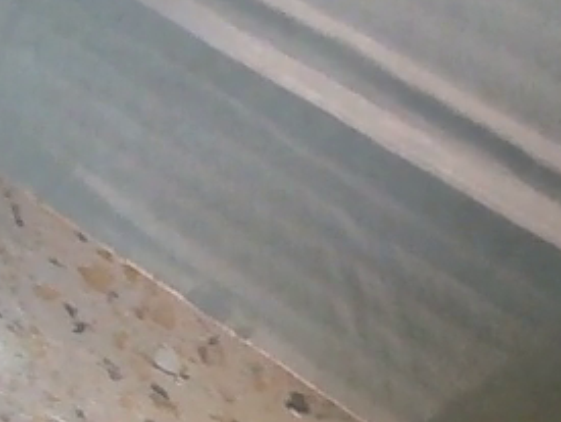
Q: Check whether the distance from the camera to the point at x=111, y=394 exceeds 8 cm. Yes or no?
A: Yes.
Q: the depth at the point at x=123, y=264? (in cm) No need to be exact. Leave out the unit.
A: 10
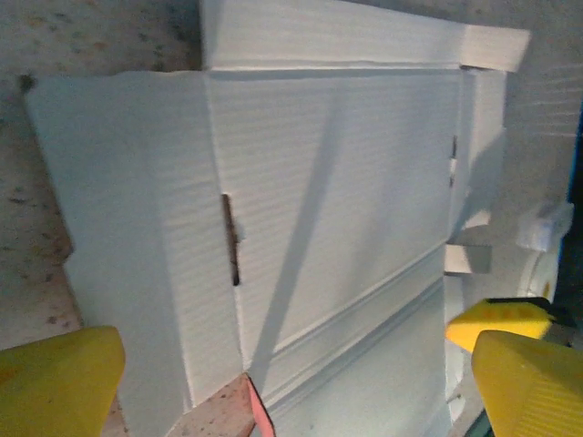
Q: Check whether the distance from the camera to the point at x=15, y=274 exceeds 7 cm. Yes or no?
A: Yes.
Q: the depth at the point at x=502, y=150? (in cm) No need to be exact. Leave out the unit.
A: 34
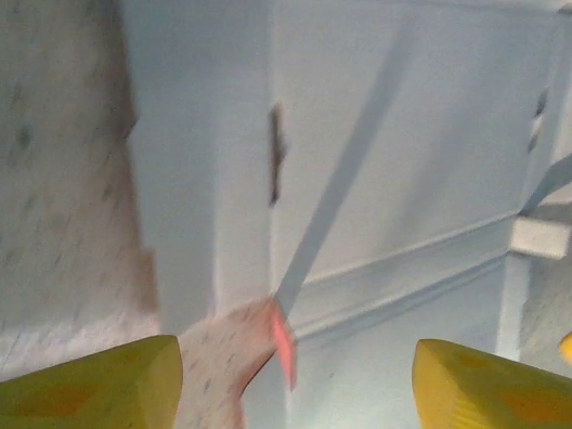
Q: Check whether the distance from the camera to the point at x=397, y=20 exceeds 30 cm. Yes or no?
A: No.
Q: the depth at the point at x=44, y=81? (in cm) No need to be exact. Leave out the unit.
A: 12
